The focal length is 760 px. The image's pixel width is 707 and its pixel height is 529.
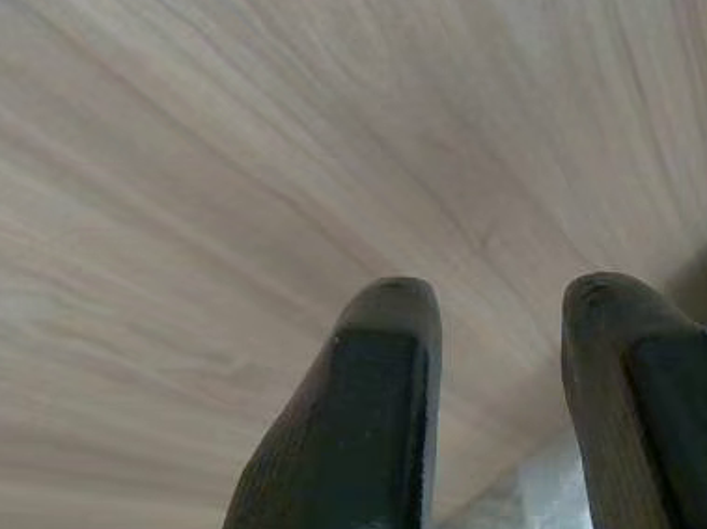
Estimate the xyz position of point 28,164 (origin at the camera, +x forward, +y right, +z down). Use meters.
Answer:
(0.260, -0.104, -0.032)

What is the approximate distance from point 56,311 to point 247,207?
8.3cm

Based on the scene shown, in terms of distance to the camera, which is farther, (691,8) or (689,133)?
(689,133)

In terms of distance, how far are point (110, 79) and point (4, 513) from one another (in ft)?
0.83

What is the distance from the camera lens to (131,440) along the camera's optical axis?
0.40m

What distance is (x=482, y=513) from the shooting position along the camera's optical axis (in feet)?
2.60

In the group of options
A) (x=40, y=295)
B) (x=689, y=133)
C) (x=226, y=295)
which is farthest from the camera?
(x=689, y=133)

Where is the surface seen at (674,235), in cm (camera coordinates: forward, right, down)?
(49.9, 22.0, -1.9)

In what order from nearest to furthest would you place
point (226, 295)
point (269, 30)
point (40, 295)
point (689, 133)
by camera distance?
point (269, 30) → point (40, 295) → point (226, 295) → point (689, 133)

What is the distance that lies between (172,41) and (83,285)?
0.11 m

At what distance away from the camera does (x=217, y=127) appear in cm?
28.0

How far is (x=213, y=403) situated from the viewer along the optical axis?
1.335ft

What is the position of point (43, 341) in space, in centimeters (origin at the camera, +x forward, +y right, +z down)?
(32.3, -12.3, 3.1)

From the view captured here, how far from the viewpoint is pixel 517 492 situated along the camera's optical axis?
784 mm

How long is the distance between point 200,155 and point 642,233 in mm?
311

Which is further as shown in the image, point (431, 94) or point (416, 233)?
point (416, 233)

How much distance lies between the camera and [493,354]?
507 mm

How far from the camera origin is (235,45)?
259 millimetres

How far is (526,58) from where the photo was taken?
0.32 metres

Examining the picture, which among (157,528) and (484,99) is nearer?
(484,99)

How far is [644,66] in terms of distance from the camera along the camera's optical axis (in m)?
0.36

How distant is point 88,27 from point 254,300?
0.514 ft

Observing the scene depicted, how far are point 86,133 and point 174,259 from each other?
0.07 metres
